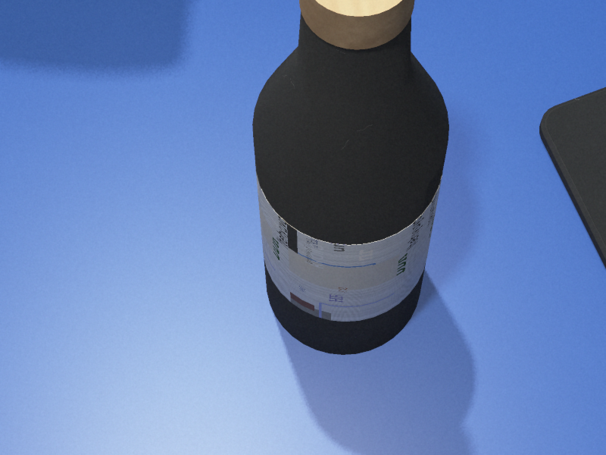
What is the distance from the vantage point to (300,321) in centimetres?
56.9

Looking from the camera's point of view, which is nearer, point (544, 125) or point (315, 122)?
point (315, 122)

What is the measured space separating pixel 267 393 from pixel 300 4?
221 mm

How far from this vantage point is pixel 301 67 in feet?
1.401

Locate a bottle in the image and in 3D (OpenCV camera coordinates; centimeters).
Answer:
(348, 175), at (1.3, -1.5, 44.9)

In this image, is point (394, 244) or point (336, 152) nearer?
point (336, 152)

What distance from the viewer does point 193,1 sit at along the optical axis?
0.649 m

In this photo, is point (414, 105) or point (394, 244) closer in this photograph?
point (414, 105)

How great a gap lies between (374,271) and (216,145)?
136mm

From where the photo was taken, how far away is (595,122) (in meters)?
0.617

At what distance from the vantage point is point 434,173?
467 mm

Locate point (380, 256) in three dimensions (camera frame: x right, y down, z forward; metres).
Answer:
(0.025, 0.009, 0.498)

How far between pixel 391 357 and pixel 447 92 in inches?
4.52

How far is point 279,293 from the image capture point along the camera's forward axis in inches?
22.06

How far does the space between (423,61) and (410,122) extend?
7.79 inches

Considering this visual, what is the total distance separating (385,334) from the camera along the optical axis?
22.88 inches

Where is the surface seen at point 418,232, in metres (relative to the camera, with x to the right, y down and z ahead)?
(0.037, 0.002, 0.501)

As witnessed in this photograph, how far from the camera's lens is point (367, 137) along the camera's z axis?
438mm
